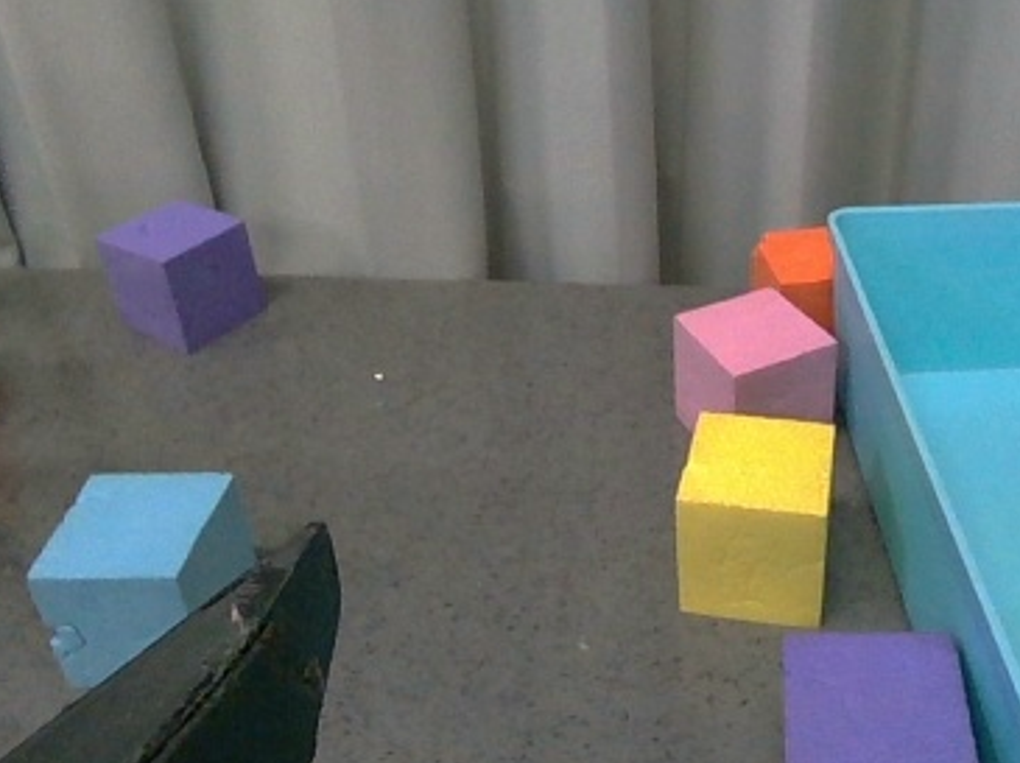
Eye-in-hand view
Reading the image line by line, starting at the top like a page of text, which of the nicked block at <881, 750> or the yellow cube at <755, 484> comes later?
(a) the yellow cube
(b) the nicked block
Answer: (b)
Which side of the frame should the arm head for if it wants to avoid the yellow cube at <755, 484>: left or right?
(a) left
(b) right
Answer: (a)
